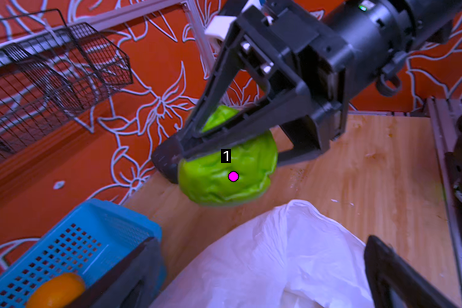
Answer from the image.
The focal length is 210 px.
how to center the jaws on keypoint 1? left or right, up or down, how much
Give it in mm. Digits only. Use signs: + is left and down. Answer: 16, -8
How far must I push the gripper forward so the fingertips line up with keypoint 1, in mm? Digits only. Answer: 39
